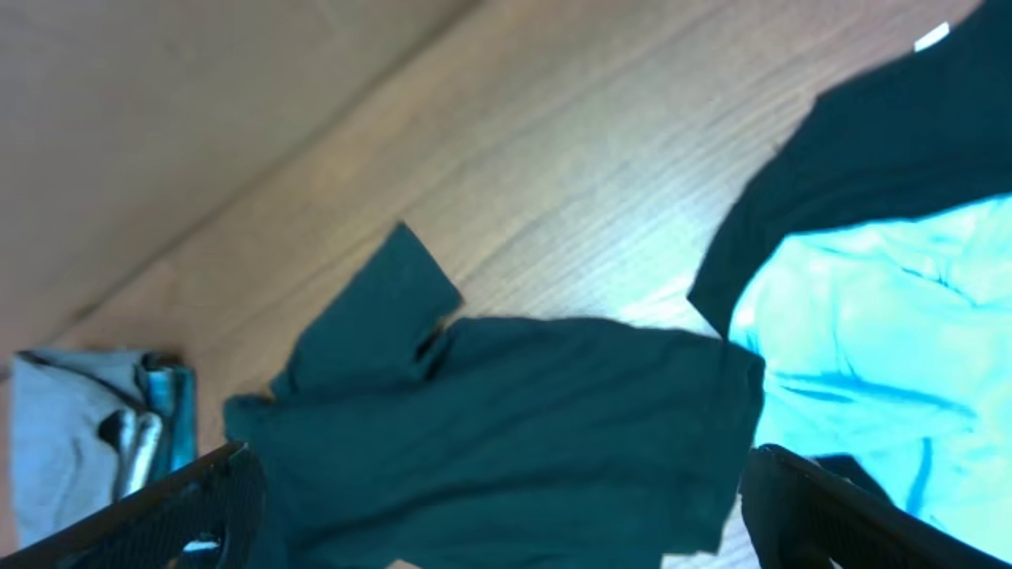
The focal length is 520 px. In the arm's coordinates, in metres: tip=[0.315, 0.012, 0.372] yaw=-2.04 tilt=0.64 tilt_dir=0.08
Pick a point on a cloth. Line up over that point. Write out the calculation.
Cloth: at (494, 441)
Spot straight below the gripper: (660, 368)
Error right in the picture: about -0.158 m
Error up in the picture: about -0.075 m
Picture right, in the arm's axes = (cos(yaw), sin(yaw)) = (cos(-2.04), sin(-2.04)) = (-0.452, -0.892)
Picture up, in the arm's axes = (-sin(yaw), cos(yaw)) = (0.892, -0.452)
Move = error right * picture right + error up * picture up = -0.158 * (-0.452, -0.892) + (-0.075) * (0.892, -0.452) = (0.005, 0.175) m
Goal = tip + move = (0.315, 0.012) + (0.005, 0.175) = (0.320, 0.187) m
Distance to move = sqrt(0.005^2 + 0.175^2) = 0.175 m
Lined up already (within 0.02 m)? 0.175 >= 0.02, so no
